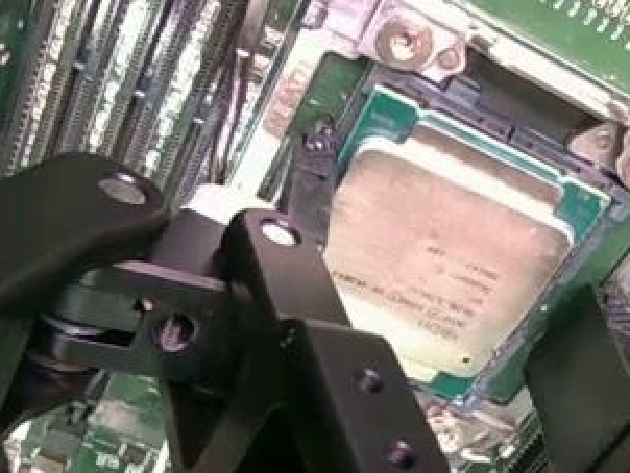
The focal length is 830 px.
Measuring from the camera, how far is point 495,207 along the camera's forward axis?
13.9 centimetres

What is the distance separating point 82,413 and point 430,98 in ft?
0.32

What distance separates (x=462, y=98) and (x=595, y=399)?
54mm

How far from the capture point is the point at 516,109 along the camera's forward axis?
136 mm

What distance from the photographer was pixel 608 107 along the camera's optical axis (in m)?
0.13

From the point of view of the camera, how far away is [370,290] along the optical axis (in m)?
0.15

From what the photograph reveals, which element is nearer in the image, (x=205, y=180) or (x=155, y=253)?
(x=155, y=253)

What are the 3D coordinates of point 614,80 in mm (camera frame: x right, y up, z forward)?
(49, 26, 132)

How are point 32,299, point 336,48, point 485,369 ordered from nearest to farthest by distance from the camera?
1. point 32,299
2. point 336,48
3. point 485,369

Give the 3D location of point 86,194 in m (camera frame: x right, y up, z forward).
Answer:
(-0.027, 0.005, 0.103)

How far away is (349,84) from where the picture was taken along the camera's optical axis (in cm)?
13.8

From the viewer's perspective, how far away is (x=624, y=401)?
0.400 ft

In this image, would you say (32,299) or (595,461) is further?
(595,461)

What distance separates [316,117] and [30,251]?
6.3 cm

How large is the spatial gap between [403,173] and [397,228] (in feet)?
0.03

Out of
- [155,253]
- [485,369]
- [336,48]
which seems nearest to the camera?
[155,253]

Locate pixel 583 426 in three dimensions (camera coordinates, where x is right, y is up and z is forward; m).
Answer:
(0.044, -0.031, 0.131)

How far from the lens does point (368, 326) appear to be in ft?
0.50

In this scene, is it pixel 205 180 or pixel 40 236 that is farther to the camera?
pixel 205 180

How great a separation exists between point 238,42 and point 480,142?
4.2cm

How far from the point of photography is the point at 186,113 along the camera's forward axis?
14.3 cm

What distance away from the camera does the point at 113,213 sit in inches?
4.00

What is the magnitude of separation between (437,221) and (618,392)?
0.04 m
